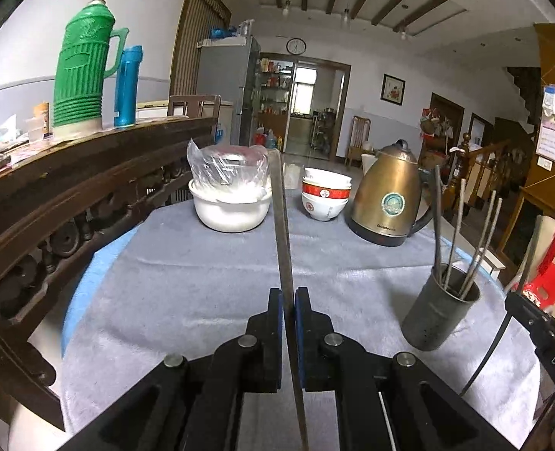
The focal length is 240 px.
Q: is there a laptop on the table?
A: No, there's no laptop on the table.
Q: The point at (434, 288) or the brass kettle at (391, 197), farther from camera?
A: The brass kettle at (391, 197).
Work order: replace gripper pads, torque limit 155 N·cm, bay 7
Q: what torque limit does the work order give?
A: 155 N·cm
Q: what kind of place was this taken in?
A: It's an indoor room that looks like a home or dining area, with white walls and dark carved wooden furniture.
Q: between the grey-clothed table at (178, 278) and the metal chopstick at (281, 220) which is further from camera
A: The grey-clothed table.
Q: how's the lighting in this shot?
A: Bright and fairly even
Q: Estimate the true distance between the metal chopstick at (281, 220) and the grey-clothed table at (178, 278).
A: 11.3 in.
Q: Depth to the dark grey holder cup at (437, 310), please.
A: 8.8 in.
